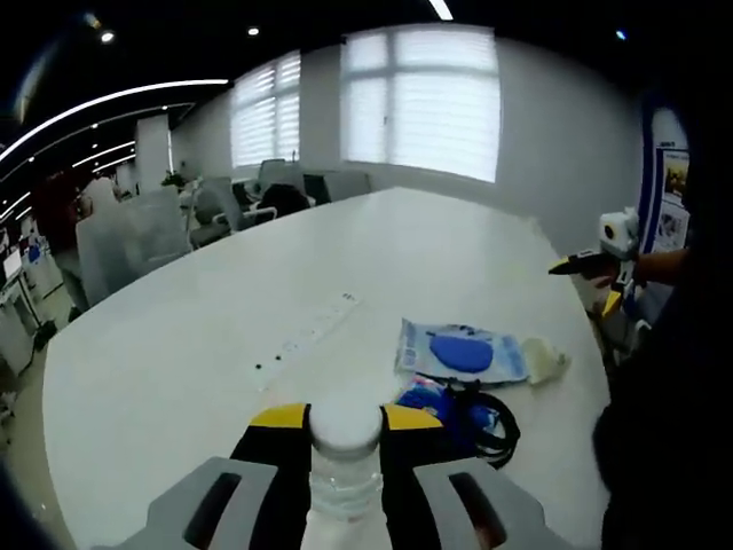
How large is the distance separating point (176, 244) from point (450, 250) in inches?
39.78

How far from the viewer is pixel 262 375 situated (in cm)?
33.3

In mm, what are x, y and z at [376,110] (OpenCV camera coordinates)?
(221, -1924, 2063)

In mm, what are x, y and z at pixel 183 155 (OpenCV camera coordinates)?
(-4351, -3445, 4291)

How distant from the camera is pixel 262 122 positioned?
114.53 inches

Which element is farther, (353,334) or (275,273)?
(275,273)

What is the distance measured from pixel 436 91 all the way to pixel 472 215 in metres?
1.653

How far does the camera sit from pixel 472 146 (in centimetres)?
175.2

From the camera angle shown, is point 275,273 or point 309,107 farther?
point 309,107

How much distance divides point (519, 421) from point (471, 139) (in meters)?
2.315

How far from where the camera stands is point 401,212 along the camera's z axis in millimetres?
1048

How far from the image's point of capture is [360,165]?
8.151 feet

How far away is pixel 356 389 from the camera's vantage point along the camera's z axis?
31.9cm

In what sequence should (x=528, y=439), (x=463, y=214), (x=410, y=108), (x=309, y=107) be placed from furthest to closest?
(x=309, y=107) > (x=410, y=108) > (x=463, y=214) > (x=528, y=439)

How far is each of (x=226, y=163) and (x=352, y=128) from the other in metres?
2.912

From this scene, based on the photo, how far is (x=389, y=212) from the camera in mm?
1049

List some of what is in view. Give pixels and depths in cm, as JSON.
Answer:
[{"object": "pouch", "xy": [460, 351], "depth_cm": 35.2}]

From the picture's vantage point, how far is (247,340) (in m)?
0.392
